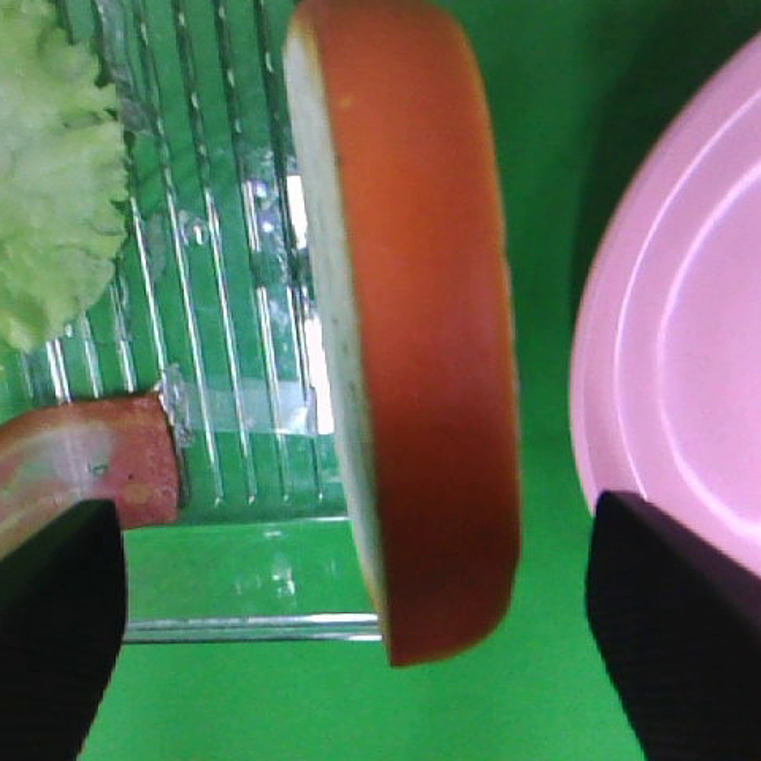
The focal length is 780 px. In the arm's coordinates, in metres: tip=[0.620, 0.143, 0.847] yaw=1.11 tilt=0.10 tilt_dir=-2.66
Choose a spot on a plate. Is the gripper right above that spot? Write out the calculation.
Plate: at (717, 355)
Going straight down, the gripper lands at: (378, 337)
Error right in the picture ~ 0.093 m
Error up in the picture ~ 0.002 m
Picture right, in the arm's axes = (cos(yaw), sin(yaw)) = (cos(1.11), sin(1.11)) = (0.445, 0.896)
Picture up, in the arm's axes = (-sin(yaw), cos(yaw)) = (-0.896, 0.445)
Move = error right * picture right + error up * picture up = 0.093 * (0.445, 0.896) + 0.002 * (-0.896, 0.445) = (0.040, 0.084) m
Target = tip + move = (0.620, 0.143) + (0.040, 0.084) = (0.660, 0.227) m
Distance to move = sqrt(0.040**2 + 0.084**2) = 0.093 m
Lined up (within 0.02 m)? 0.093 >= 0.02, so no
